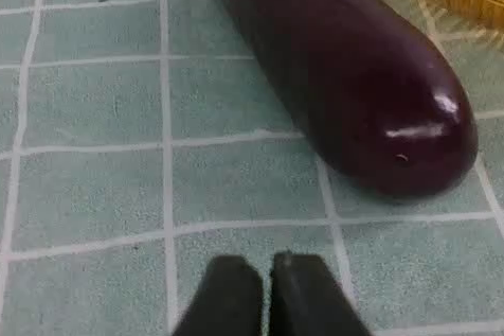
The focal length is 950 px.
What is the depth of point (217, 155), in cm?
29.5
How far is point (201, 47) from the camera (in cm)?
33.4
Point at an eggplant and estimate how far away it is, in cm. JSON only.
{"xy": [360, 74], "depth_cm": 25.8}
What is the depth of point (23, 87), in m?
0.322
